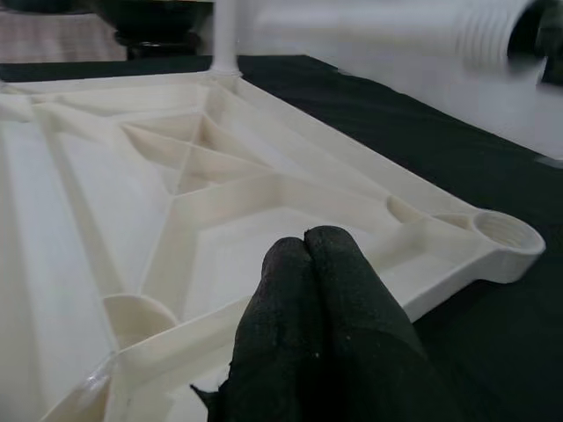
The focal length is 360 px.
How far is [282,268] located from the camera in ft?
0.24

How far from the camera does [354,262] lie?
2.94 inches

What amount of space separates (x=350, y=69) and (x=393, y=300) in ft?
2.80

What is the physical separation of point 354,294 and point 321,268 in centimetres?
1.1

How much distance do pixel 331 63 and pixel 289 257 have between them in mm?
878

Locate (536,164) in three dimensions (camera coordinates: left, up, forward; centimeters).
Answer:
(-36.6, 6.8, 51.4)

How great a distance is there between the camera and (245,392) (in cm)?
5.7

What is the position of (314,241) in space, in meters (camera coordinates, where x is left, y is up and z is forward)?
(-0.007, -0.007, 0.085)

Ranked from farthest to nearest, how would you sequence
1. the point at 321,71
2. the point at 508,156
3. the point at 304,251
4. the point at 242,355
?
1. the point at 321,71
2. the point at 508,156
3. the point at 304,251
4. the point at 242,355

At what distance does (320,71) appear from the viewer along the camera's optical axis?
0.87m

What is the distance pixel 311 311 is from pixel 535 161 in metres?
0.59

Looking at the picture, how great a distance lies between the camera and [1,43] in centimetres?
93.5

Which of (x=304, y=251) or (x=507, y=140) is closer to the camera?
(x=304, y=251)

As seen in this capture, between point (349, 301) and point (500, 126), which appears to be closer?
point (349, 301)

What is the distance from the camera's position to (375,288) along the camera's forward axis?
6.8 cm

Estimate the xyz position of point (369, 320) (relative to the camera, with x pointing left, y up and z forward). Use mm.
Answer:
(-14, -18, 60)

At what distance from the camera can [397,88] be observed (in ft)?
2.49

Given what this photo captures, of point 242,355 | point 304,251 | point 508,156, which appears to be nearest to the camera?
point 242,355

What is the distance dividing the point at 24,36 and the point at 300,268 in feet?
4.01

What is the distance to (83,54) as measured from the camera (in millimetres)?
1038

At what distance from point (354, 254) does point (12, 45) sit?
1229mm

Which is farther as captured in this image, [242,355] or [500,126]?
[500,126]

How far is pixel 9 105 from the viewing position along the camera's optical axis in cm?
34.7
